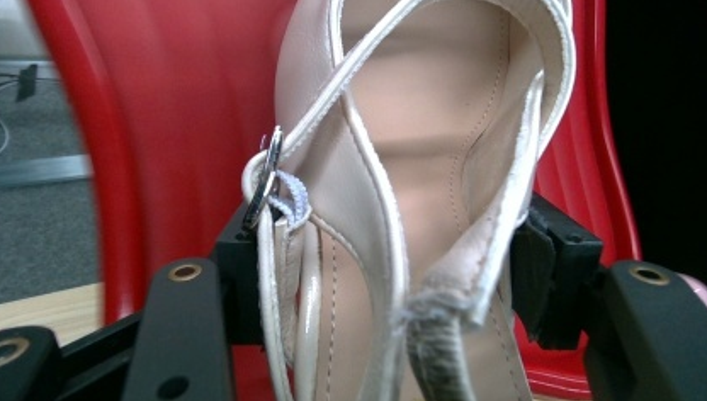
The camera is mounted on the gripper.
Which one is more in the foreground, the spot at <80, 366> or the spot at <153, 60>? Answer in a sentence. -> The spot at <80, 366> is closer.
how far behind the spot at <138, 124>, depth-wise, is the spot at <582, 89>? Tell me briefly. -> About 10.3 cm.
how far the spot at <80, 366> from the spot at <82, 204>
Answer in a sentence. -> The distance is about 128.9 cm.
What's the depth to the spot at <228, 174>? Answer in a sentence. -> It's about 13.5 cm away.
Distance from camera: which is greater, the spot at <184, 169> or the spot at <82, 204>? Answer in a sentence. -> I'd go with the spot at <82, 204>.
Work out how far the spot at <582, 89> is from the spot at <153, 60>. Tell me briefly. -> Roughly 22.9 cm in a straight line.
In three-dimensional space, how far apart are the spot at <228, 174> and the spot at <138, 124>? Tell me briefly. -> About 3.3 cm, straight-line.
